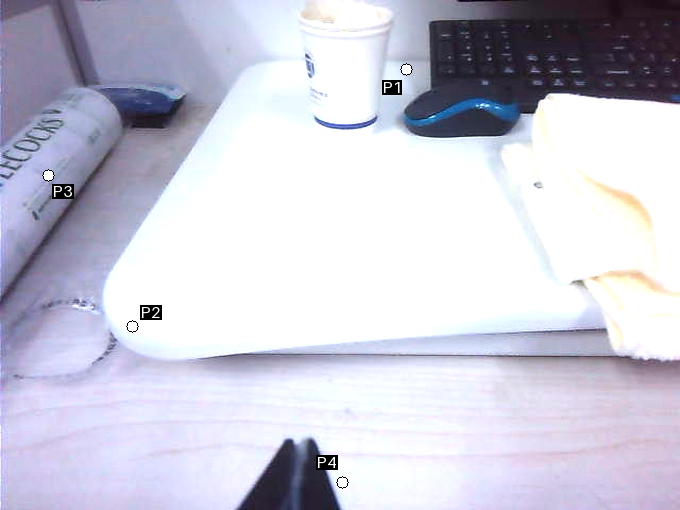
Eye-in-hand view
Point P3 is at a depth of 15 inches.
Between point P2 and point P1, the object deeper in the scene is point P1.
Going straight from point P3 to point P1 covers 15 inches.
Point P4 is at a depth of 9 inches.
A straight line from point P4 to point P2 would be 5 inches long.
